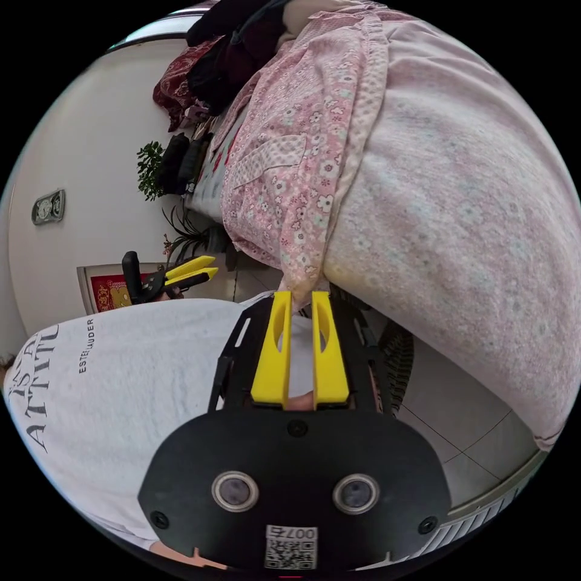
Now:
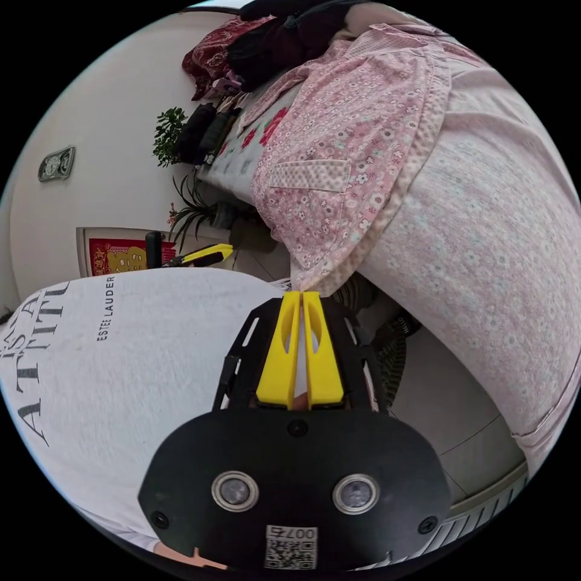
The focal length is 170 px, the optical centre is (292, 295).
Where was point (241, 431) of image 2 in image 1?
on the gripper
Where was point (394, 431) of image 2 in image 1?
on the gripper
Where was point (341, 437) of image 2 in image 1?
on the gripper
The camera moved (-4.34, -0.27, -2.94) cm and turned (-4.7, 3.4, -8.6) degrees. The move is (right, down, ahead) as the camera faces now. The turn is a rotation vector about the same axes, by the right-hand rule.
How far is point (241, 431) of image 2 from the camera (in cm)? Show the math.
Match in image 1: it moves with the camera, so can't triangulate
Estimated depth ≈ 4.2 cm
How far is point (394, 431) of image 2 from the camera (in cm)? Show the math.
Match in image 1: it moves with the camera, so can't triangulate
Estimated depth ≈ 3.8 cm
